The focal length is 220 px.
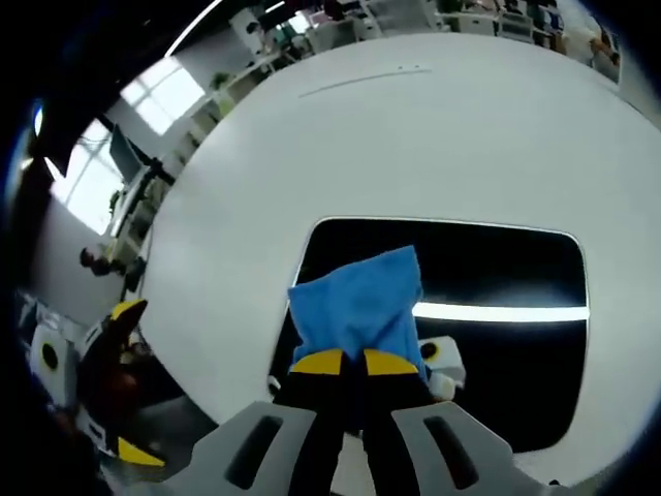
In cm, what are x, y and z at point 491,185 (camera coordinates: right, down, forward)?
(12.7, -5.7, 14.8)

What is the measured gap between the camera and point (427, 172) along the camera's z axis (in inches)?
6.99

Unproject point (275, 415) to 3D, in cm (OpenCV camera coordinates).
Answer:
(-2.2, 5.3, 5.4)

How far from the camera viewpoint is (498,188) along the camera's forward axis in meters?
0.14

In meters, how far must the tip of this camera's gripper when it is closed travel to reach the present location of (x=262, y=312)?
0.10

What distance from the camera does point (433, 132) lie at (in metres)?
0.20

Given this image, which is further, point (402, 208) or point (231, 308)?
point (231, 308)

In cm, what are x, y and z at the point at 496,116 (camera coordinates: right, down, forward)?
(18.9, -16.8, 17.7)

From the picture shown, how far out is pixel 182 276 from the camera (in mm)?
260

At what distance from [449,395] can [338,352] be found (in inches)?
2.93

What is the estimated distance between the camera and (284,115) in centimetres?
36.8

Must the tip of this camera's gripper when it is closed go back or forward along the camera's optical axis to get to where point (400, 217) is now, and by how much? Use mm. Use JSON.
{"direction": "forward", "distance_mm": 40}

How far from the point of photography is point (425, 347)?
117 mm

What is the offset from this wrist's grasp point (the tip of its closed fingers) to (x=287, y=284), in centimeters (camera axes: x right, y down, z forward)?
(-5.8, -2.8, 5.3)

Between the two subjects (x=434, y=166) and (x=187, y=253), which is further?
(x=187, y=253)

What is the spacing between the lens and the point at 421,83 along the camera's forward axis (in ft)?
0.85

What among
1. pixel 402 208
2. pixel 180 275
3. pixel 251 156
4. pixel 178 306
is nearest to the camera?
pixel 402 208

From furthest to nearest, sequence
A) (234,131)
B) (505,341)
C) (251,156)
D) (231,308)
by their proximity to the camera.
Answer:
1. (234,131)
2. (251,156)
3. (231,308)
4. (505,341)

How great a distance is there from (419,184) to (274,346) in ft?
0.60

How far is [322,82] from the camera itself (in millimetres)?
403

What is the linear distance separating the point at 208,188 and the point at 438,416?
1.491 feet

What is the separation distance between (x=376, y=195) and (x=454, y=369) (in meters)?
0.15

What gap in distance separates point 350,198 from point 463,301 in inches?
5.12

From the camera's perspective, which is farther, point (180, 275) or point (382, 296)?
point (180, 275)

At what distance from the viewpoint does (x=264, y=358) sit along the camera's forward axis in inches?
6.20

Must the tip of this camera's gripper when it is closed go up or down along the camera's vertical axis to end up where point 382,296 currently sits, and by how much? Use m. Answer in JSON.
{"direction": "up", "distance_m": 0.033}

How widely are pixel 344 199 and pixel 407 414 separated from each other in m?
0.18
